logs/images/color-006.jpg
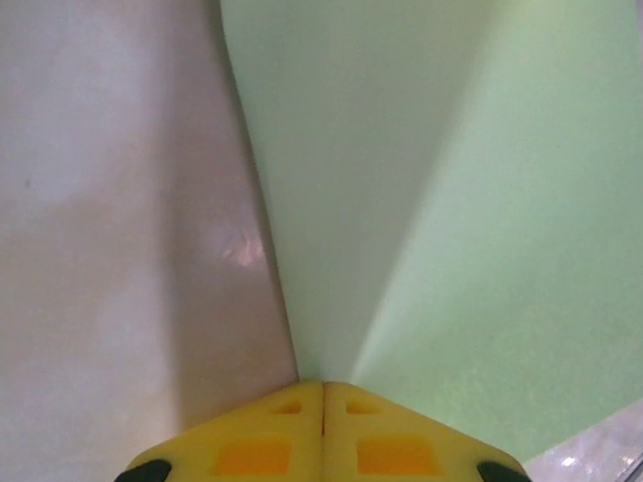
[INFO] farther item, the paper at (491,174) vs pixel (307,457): The paper at (491,174).
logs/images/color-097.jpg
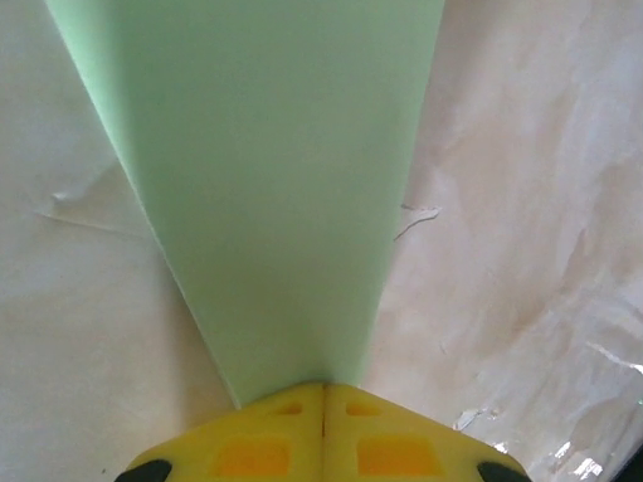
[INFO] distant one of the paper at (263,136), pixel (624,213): Pixel (624,213).
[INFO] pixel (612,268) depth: 15.9 centimetres.
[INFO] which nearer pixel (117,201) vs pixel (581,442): Pixel (117,201).
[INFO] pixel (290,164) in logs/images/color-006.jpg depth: 7.6 centimetres.
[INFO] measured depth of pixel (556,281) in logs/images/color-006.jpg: 12.7 centimetres.
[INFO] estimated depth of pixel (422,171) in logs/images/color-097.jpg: 9.0 centimetres.
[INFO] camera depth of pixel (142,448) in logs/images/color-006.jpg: 7.6 centimetres.
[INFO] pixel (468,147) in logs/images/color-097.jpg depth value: 9.5 centimetres.
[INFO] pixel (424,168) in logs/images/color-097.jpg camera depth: 9.0 centimetres.
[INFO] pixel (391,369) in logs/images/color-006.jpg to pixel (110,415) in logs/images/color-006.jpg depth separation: 3.3 centimetres.
